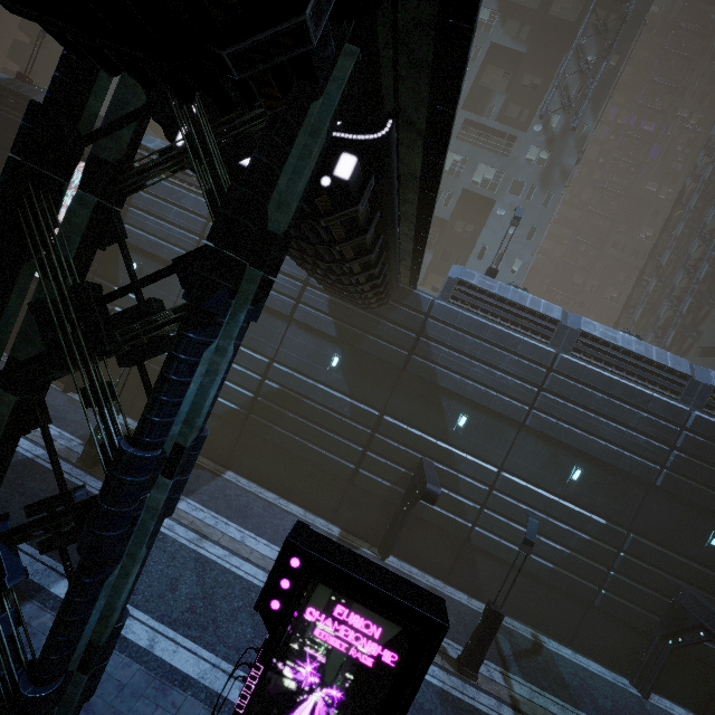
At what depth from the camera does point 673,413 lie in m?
15.5

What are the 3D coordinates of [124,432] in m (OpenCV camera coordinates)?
(-11.17, 3.62, 17.14)

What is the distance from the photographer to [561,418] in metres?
16.0

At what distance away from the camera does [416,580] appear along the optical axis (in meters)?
16.0

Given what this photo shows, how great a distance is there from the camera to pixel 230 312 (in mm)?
4602

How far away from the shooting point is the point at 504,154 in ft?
101

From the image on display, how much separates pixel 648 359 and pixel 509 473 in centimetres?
802

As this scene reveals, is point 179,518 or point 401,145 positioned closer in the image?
point 401,145

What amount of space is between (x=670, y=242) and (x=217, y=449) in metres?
44.6

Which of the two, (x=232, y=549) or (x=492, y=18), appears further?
(x=492, y=18)

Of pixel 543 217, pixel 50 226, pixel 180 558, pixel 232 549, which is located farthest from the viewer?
pixel 543 217

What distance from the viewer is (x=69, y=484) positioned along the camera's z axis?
12445 mm

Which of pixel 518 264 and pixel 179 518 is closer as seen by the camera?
pixel 179 518

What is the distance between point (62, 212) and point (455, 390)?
2196cm

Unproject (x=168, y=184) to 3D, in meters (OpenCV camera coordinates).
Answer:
(-9.70, -8.84, 18.31)

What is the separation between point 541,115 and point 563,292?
3049cm

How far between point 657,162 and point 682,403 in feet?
176

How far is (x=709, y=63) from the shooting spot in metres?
50.3

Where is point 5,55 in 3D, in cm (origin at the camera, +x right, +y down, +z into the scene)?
(-6104, -5233, 6191)

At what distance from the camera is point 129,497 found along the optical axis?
3895 millimetres

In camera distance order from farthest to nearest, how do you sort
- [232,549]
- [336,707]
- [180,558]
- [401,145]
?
[232,549] > [180,558] > [401,145] > [336,707]

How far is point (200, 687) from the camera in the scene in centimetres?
821

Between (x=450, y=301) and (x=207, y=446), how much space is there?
14180 millimetres
